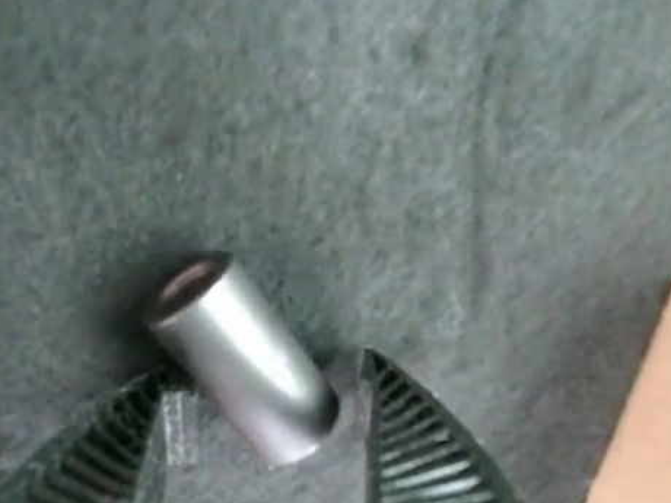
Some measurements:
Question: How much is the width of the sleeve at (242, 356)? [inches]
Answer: 0.8

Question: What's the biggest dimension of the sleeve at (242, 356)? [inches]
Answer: 1.6

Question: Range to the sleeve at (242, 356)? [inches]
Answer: 4.5

